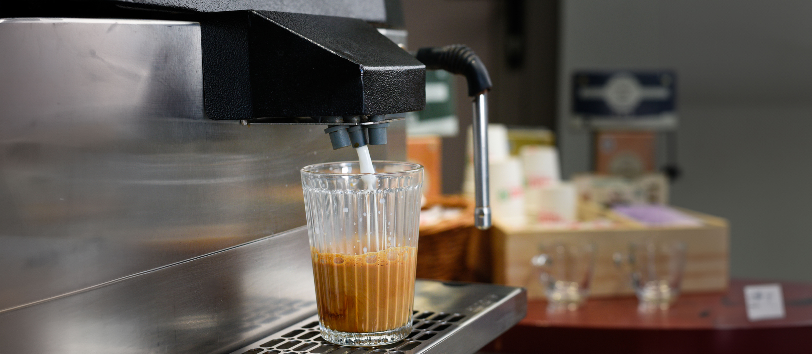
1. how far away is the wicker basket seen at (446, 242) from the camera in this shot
121.7 cm
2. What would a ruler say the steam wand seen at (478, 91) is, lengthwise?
14.7 cm
